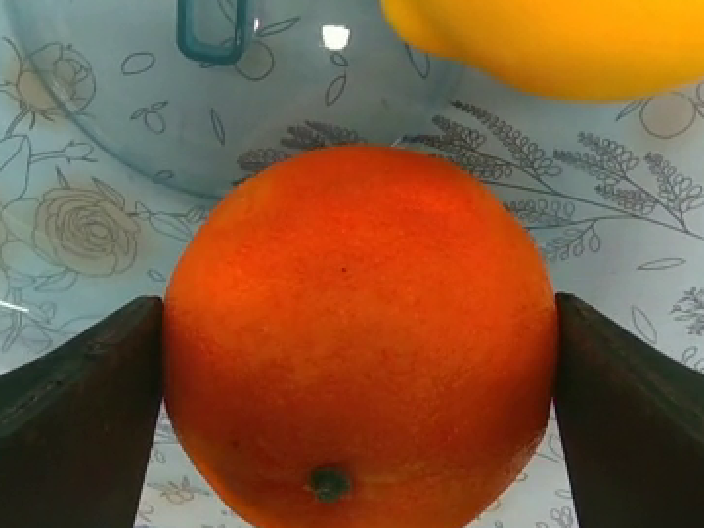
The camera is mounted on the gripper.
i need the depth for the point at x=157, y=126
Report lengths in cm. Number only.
17.3
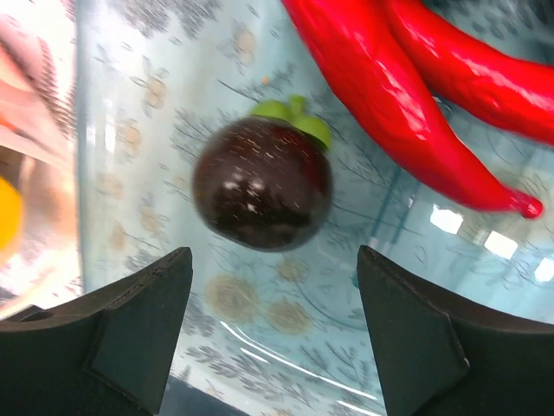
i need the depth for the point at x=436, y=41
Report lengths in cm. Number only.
12.2
